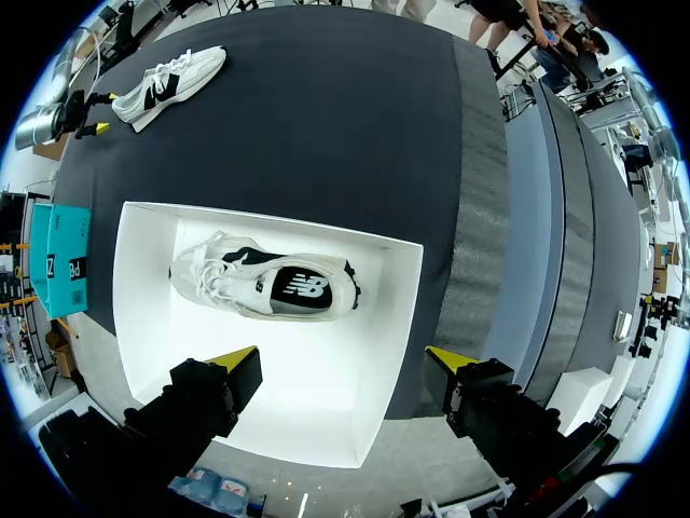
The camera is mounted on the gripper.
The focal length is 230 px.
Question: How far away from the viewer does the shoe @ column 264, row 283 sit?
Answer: around 242 mm

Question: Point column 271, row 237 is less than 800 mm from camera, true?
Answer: yes

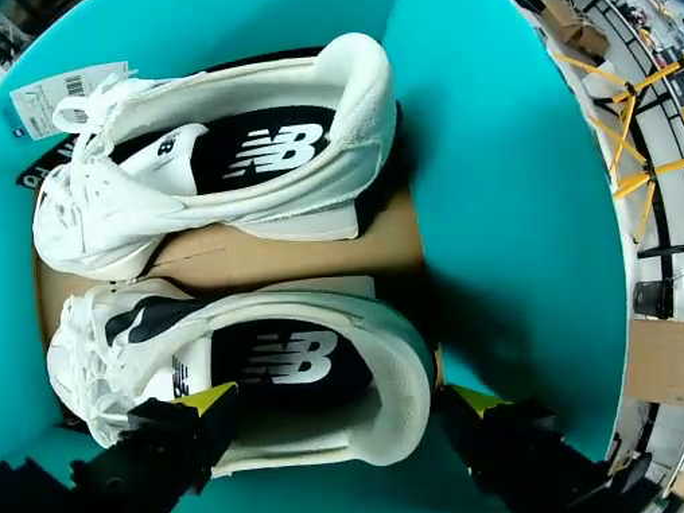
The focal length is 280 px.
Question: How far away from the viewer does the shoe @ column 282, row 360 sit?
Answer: around 141 mm

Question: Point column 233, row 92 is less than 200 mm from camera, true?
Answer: yes

